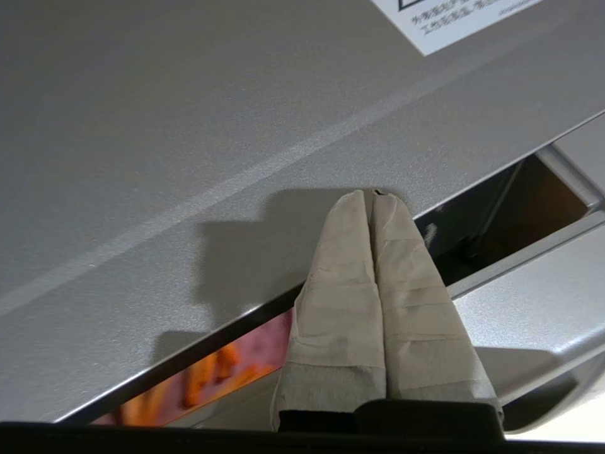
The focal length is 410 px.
By my estimate, the point at (229, 290) is 11.8 centimeters from the camera.
The camera sees the point at (120, 282) at a depth of 12.3 centimeters.
The point at (424, 110) is at a depth of 13.4 centimeters.
The Euclidean distance from the point at (290, 133) to the point at (146, 261) measures 6.1 centimeters.
The point at (51, 213) lies at roughly 13.8 centimeters from the camera.
